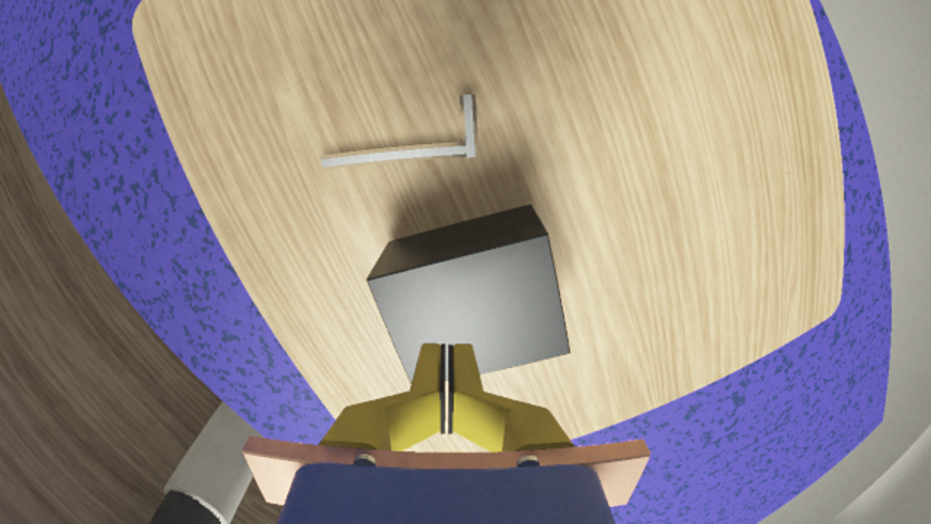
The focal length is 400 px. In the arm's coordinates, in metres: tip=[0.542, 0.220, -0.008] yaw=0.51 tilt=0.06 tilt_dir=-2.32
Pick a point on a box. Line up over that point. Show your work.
Box: pixel (473, 291)
Where the gripper would land: (453, 297)
Error right in the picture ≈ 0.010 m
Error up in the picture ≈ 0.003 m
Picture right, in the arm's axes = (cos(yaw), sin(yaw)) = (cos(0.51), sin(0.51)) = (0.873, 0.488)
Picture up, in the arm's axes = (-sin(yaw), cos(yaw)) = (-0.488, 0.873)
Move = error right × picture right + error up × picture up = 0.010 × (0.873, 0.488) + 0.003 × (-0.488, 0.873) = (0.007, 0.007) m
Goal = tip + move = (0.542, 0.220) + (0.007, 0.007) = (0.549, 0.227) m
Distance to move = √(0.007² + 0.007²) = 0.010 m
Already lined up (within 0.02 m)? 0.010 < 0.02, so yes
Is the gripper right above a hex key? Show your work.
Hex key: pixel (419, 150)
Where the gripper would land: (453, 297)
Error right in the picture ≈ -0.019 m
Error up in the picture ≈ 0.058 m
Picture right, in the arm's axes = (cos(yaw), sin(yaw)) = (cos(0.51), sin(0.51)) = (0.873, 0.488)
Picture up, in the arm's axes = (-sin(yaw), cos(yaw)) = (-0.488, 0.873)
Move = error right × picture right + error up × picture up = -0.019 × (0.873, 0.488) + 0.058 × (-0.488, 0.873) = (-0.045, 0.041) m
Goal = tip + move = (0.542, 0.220) + (-0.045, 0.041) = (0.497, 0.261) m
Distance to move = √((-0.045)² + 0.041²) = 0.061 m
Lined up (within 0.02 m)? 0.061 ≥ 0.02, so no
